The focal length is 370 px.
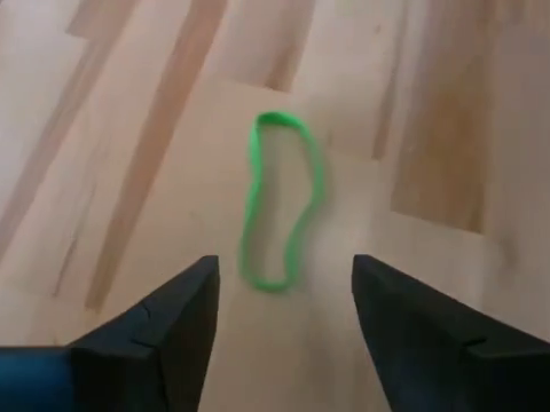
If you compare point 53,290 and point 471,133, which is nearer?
point 53,290

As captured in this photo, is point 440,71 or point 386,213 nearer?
point 386,213

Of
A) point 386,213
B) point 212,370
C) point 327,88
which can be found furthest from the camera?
point 327,88

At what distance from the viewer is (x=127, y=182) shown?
0.489ft

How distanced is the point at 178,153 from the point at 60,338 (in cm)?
8.2

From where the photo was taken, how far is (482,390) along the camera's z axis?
0.056 metres

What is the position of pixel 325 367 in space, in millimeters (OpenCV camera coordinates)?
(18, 57, 129)

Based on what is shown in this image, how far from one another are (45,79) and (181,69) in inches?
2.45

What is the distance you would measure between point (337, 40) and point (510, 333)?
0.514ft

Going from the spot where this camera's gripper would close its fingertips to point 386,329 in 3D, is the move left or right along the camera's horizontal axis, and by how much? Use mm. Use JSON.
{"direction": "right", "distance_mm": 21}

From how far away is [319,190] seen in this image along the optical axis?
153 mm

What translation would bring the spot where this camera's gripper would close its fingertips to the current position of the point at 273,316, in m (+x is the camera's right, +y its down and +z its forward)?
(-0.005, 0.020, 0.025)

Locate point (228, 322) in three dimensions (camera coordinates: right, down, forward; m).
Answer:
(-0.017, 0.042, 0.133)

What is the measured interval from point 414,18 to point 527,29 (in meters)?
0.057

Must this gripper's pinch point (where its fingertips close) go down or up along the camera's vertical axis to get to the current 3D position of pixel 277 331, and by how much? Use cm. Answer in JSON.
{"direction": "down", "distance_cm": 2.5}

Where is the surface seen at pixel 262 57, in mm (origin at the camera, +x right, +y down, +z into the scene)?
(-6, -70, 176)

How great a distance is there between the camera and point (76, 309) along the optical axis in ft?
0.427

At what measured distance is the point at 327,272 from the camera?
0.141 m

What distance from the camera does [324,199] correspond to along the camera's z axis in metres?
0.152

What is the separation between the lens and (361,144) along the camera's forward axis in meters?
0.162

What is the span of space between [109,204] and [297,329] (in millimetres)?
88

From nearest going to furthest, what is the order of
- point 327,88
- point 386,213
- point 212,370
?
point 212,370
point 386,213
point 327,88

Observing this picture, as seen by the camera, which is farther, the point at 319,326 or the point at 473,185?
the point at 473,185

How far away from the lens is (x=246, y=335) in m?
0.131

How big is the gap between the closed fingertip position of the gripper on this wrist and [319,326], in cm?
3.6

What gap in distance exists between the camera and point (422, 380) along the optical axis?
0.235 ft

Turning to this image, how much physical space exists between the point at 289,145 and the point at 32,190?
0.352ft
